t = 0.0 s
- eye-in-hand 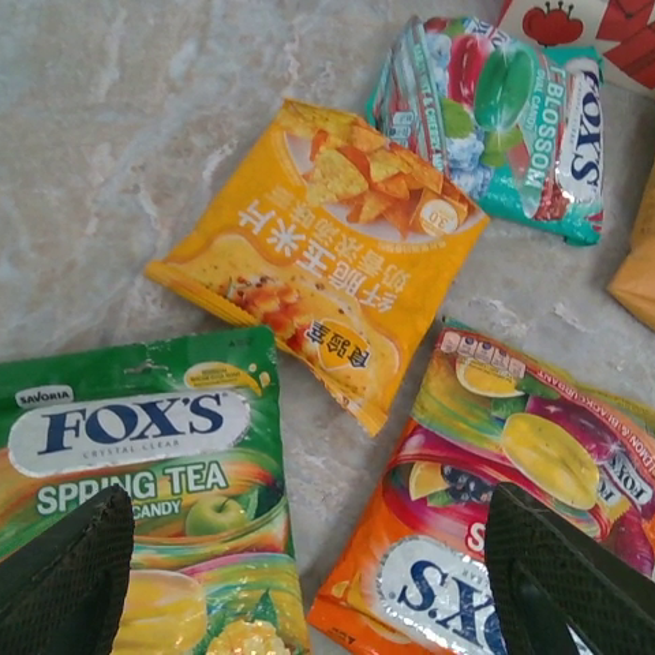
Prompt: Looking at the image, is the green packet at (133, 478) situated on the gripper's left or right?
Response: Left

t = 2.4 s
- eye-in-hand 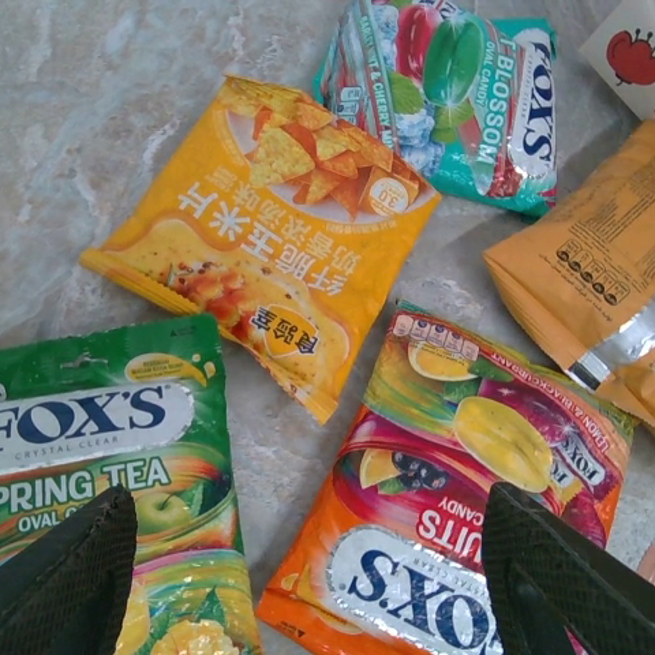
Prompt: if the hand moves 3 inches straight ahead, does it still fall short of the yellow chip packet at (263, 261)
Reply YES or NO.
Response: YES

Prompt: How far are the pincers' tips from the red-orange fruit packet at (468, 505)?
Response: 5.8 inches

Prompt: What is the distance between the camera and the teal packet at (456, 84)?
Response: 11.5 inches

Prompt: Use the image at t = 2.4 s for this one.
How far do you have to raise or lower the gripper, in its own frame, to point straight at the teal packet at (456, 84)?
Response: Up by 2.3 inches

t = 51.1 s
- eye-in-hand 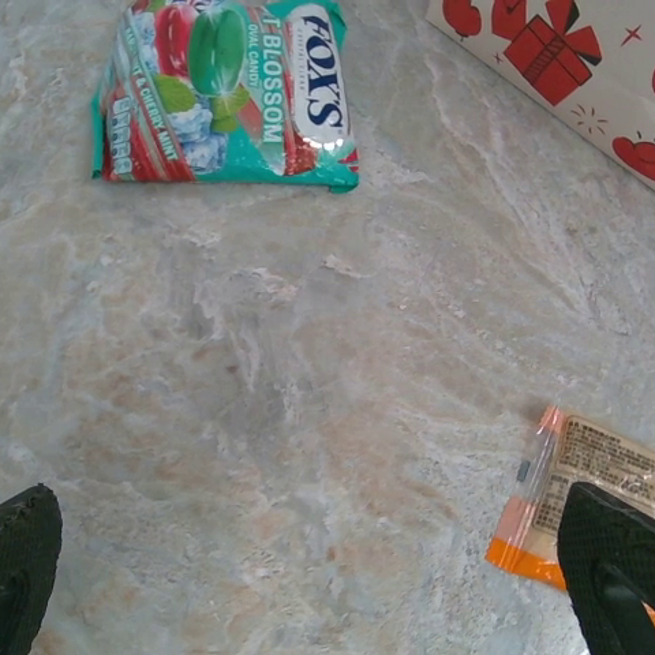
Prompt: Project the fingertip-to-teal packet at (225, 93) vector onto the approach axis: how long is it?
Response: 9.6 inches

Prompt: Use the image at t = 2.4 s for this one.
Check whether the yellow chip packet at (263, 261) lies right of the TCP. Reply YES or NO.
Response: NO

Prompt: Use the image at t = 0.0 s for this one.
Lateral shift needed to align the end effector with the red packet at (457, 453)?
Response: Right by 2.6 inches

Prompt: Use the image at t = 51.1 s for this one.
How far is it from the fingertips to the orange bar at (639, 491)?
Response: 8.0 inches

